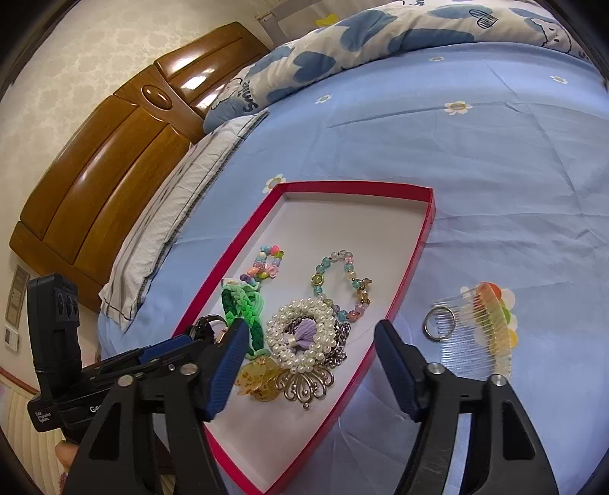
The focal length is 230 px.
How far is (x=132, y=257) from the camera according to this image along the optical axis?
444 mm

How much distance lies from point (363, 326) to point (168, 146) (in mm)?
1032

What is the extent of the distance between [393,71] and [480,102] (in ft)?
0.960

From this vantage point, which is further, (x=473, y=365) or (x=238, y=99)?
(x=238, y=99)

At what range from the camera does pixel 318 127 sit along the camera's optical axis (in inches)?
15.75

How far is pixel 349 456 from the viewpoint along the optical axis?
0.383 feet

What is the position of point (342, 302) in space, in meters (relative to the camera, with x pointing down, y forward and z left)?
(0.035, 0.193, -0.027)

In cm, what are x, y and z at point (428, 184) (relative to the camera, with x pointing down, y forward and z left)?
(-7.9, 20.9, -12.1)

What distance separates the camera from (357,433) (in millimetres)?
126

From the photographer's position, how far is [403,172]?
235mm

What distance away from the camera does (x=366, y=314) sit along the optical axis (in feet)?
0.575

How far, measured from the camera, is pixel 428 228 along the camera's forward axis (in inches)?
6.94

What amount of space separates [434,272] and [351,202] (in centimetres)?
12.4

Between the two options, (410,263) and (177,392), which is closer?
(177,392)

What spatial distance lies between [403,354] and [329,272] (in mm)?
138

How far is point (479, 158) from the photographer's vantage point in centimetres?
18.6

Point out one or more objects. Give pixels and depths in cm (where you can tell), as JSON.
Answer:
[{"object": "clear comb", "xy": [483, 331]}, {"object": "patterned duvet", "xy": [380, 34]}, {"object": "wooden headboard", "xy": [113, 160]}, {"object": "metal ring", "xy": [437, 322]}, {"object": "pearl bracelet", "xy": [300, 335]}, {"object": "grey pillow", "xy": [178, 205], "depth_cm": 50.9}]

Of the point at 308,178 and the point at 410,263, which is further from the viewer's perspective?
the point at 308,178
